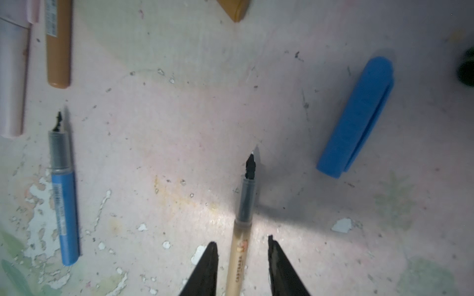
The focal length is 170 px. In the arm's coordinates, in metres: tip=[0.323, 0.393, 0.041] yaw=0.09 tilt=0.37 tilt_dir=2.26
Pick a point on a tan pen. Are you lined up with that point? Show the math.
Tan pen: at (58, 9)
Where the gripper would land: (243, 236)
Error right in the image ≈ -0.118 m
Error up in the image ≈ 0.134 m
Image right, in the arm's axes = (cos(yaw), sin(yaw)) = (cos(0.09), sin(0.09)) = (0.996, 0.090)
Image up, in the arm's axes = (-sin(yaw), cos(yaw)) = (-0.090, 0.996)
Move = error right · image right + error up · image up = -0.118 · (0.996, 0.090) + 0.134 · (-0.090, 0.996) = (-0.130, 0.123) m
New position = tip + move = (0.323, 0.393) + (-0.130, 0.123) = (0.193, 0.516) m
Distance to move = √((-0.130)² + 0.123²) = 0.179 m
Lined up (within 0.02 m)? 0.179 ≥ 0.02, so no
